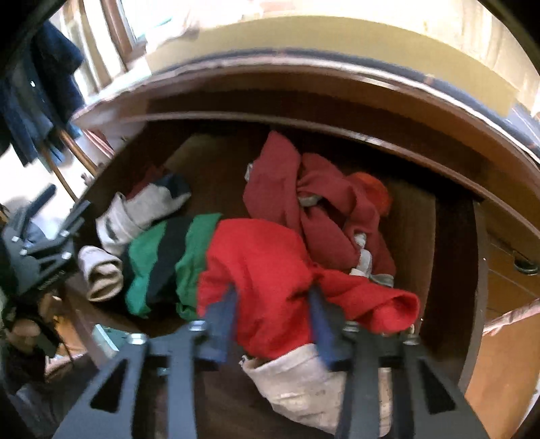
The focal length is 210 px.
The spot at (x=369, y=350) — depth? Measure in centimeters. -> 6.2 cm
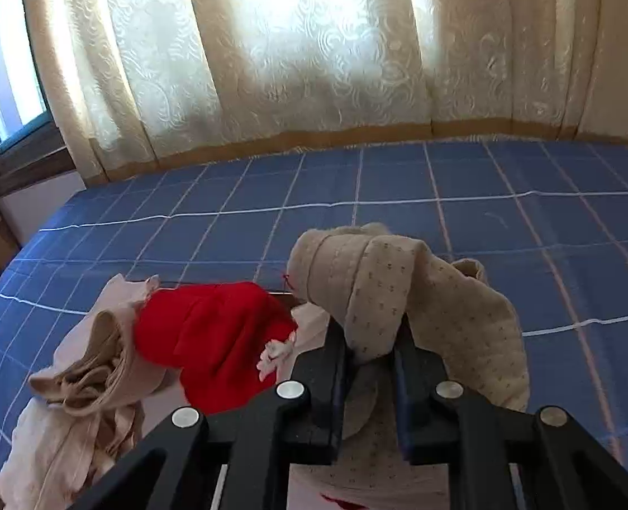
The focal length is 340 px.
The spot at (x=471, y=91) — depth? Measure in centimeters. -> 38.8 cm
